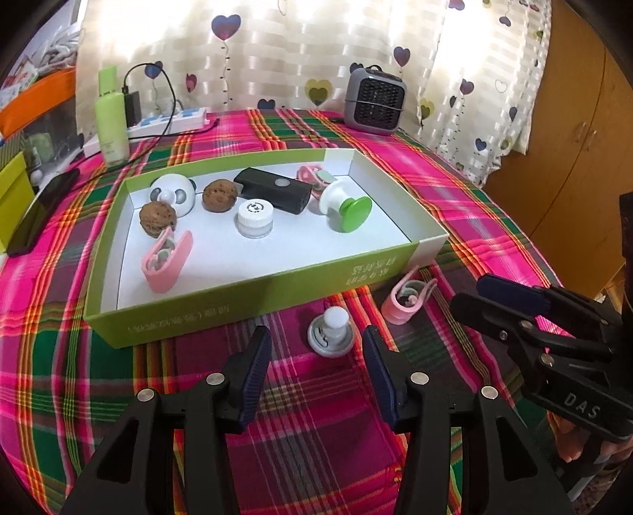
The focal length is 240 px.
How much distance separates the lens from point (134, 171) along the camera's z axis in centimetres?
22.8

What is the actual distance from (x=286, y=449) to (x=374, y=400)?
5.3 centimetres

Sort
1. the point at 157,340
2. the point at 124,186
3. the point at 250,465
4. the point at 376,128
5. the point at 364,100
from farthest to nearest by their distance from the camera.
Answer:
the point at 376,128 → the point at 364,100 → the point at 124,186 → the point at 157,340 → the point at 250,465

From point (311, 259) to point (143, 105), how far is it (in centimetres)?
57.1

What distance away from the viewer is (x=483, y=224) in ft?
0.865

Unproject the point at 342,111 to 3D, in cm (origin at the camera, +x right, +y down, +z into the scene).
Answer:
(6.6, -40.2, 52.6)

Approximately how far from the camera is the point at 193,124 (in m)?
0.326

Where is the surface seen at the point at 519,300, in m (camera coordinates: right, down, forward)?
(0.138, 0.021, 0.121)

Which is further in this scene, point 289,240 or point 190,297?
point 289,240

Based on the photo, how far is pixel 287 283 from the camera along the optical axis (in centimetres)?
12.5

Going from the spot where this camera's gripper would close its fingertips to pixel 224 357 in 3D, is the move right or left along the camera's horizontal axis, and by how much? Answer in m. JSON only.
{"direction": "left", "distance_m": 0.050}

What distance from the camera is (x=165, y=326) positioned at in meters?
0.108

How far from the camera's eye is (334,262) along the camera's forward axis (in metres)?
0.128

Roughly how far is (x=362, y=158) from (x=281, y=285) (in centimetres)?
18.0

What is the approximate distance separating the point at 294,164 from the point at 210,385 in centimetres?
21.6

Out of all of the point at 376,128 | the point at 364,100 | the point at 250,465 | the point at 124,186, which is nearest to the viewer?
the point at 250,465

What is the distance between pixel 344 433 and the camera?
4.05 inches

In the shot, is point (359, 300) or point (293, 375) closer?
point (293, 375)

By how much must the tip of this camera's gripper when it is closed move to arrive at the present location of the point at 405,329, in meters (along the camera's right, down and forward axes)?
(0.059, 0.005, 0.019)

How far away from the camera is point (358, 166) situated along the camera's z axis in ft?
0.803

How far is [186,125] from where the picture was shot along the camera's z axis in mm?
321

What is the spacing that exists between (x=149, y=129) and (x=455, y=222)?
0.485 meters

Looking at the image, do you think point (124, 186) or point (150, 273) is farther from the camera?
point (124, 186)

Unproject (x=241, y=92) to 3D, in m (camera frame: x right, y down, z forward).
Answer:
(-0.166, -0.397, 0.422)

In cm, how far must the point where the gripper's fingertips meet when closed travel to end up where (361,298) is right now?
4.6

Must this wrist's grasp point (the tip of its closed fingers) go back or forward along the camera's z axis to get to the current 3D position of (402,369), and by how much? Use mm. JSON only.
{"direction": "back", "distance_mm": 49}

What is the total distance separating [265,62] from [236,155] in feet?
1.313
